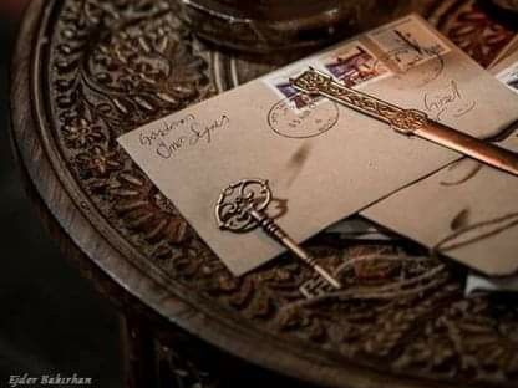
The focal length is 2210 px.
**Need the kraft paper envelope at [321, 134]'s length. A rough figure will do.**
It's 16 centimeters long.

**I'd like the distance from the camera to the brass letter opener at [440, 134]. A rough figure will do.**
Close to 102 centimeters.

